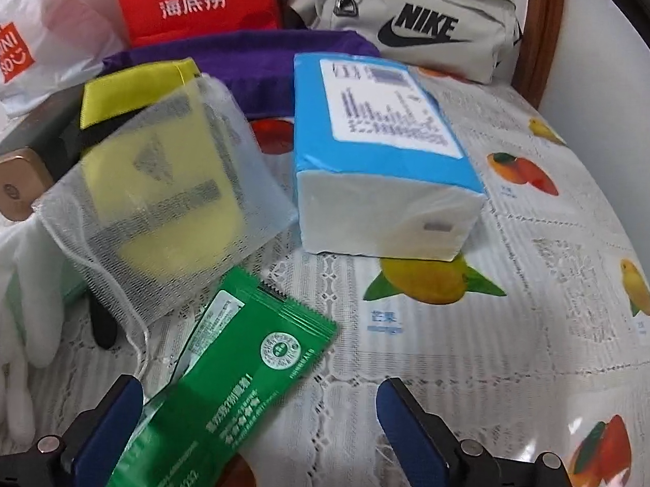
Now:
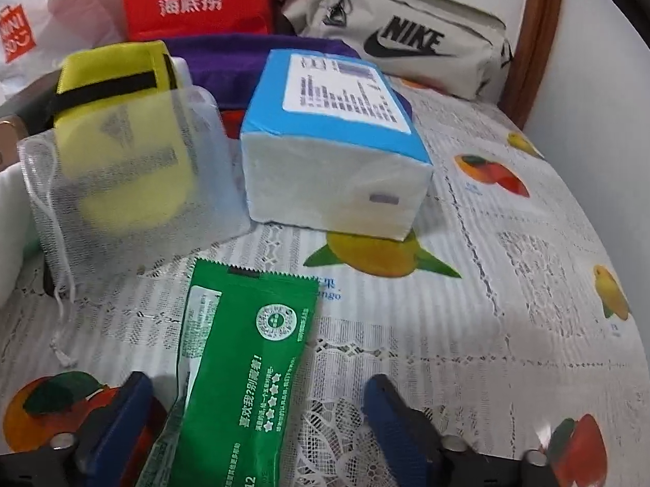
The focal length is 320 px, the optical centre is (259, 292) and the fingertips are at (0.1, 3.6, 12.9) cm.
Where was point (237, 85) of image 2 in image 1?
[261, 94]
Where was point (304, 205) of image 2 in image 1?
[359, 236]
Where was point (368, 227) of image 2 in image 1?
[420, 251]
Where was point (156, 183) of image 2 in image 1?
[200, 220]
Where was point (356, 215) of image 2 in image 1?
[409, 242]
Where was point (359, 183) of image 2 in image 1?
[415, 214]
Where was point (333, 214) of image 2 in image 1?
[388, 242]
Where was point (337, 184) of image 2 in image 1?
[393, 216]
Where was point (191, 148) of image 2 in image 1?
[233, 179]
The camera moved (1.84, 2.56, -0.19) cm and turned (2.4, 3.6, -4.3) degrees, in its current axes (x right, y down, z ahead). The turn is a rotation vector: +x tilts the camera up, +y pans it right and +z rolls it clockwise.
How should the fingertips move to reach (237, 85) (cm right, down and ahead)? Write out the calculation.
In image 1: (261, 94)
Lens distortion: too large to triangulate
Depth ≈ 23.3 cm
Right of the camera ≈ -1.9 cm
Down from the camera ≈ -17.8 cm
Offset = (right, down, depth) - fingertips = (-1.9, -17.8, 23.3) - (0.1, 3.6, 12.9) = (-2.0, -21.4, 10.4) cm
If I closed now, would that point be between the fingertips? no
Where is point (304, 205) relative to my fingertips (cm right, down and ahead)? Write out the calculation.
In image 1: (359, 236)
Lens distortion: small
Corrected for the turn = (359, 236) rotated by (-2.4, -3.6, 4.3) degrees = (340, 257)
Disparity in y = 257 - 205 = 52 px
Pixels from centre = 257 - 292 = -35 px
Depth = (focal length * move down - pixels from centre * move ahead) / disparity = (320 * 2.56 - (-35) * (-0.19)) / 52 = (819.2 - 6.65) / 52 = 812.55 / 52 = 15.6 cm
Right of the camera ≈ 2.3 cm
Down from the camera ≈ -4.4 cm
Offset = (right, down, depth) - fingertips = (2.3, -4.4, 15.6) - (0.1, 3.6, 12.9) = (2.2, -8.0, 2.7) cm
If I closed now, would that point be between the fingertips? no
